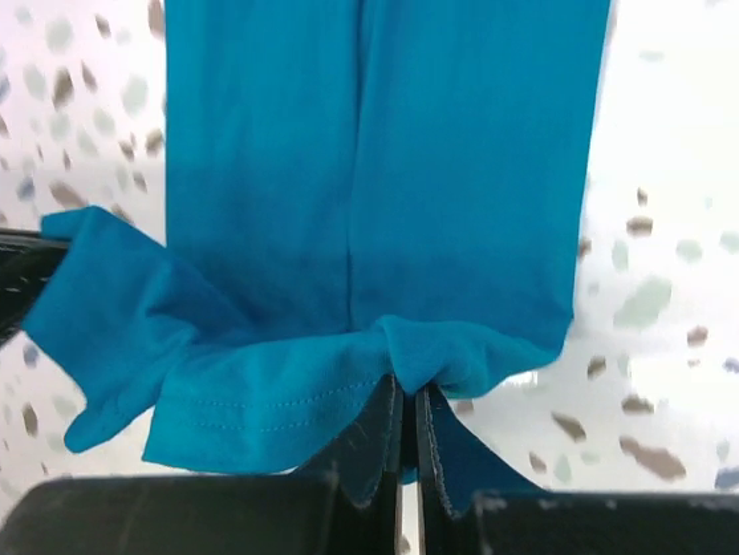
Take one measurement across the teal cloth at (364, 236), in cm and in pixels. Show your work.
Actual size ≈ 20.7 cm
Endpoints: (53, 236), (577, 236)
Size in the image = 577 - 53 = 524 px
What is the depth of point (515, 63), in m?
0.22
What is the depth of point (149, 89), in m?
0.28
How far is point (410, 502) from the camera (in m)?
0.28
